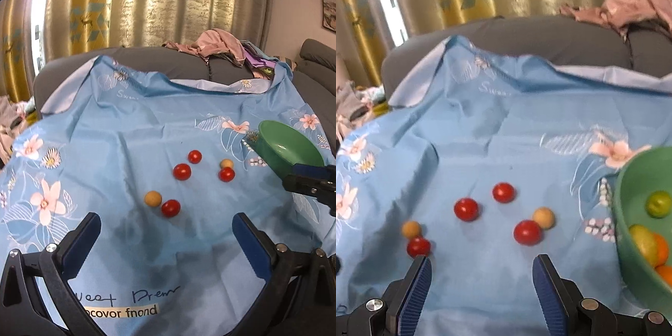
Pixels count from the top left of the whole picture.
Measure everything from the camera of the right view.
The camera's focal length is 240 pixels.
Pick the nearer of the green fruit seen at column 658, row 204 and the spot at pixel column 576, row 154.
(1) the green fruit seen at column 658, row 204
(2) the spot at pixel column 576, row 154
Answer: 1
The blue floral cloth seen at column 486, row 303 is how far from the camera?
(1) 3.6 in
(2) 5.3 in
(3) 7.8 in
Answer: 3
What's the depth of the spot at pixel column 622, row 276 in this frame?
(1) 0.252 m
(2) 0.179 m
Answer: 2
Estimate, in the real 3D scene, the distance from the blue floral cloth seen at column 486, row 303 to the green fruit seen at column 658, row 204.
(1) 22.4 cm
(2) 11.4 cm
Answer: 1
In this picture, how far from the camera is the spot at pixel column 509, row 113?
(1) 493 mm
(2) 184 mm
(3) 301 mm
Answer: 1
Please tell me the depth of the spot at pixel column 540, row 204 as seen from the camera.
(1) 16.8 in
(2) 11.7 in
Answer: 2
